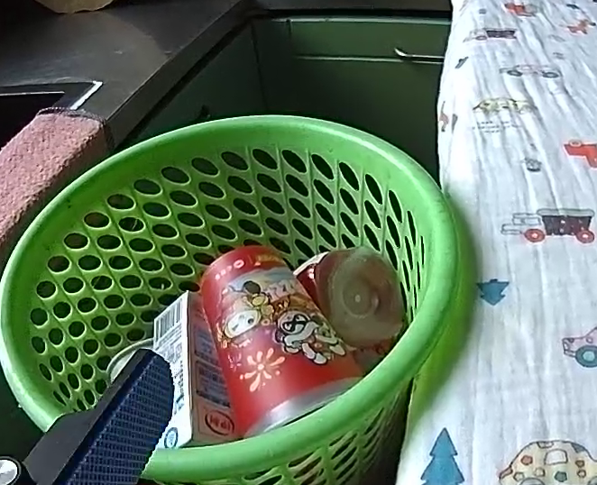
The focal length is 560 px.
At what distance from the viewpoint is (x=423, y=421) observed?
22.3cm

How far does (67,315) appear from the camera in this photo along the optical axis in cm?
35.5

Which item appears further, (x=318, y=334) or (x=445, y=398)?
(x=318, y=334)

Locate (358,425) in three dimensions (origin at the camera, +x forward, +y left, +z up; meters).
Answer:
(0.215, -0.022, -0.074)

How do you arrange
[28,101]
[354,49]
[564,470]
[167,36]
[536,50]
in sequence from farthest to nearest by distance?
[354,49], [167,36], [28,101], [536,50], [564,470]

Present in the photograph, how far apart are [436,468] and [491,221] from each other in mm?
154

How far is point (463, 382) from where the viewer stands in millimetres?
231

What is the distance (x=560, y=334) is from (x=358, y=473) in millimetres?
149

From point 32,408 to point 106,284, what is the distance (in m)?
0.171

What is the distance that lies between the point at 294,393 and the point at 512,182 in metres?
0.185

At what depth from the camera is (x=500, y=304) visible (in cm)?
25.9

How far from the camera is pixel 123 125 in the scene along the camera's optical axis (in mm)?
523

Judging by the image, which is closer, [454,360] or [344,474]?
[454,360]

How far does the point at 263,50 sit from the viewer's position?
2.630 ft

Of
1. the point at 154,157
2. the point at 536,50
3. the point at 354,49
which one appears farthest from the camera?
the point at 354,49

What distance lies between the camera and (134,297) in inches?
16.70

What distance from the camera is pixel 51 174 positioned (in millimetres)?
436

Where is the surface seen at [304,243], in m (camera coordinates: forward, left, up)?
(0.443, -0.005, -0.001)

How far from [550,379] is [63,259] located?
30.7 cm

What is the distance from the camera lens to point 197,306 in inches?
13.64

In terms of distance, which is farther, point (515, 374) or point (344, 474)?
point (344, 474)

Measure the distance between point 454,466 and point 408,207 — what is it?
0.164 m

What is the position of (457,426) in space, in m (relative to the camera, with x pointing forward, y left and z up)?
(0.216, -0.064, -0.078)
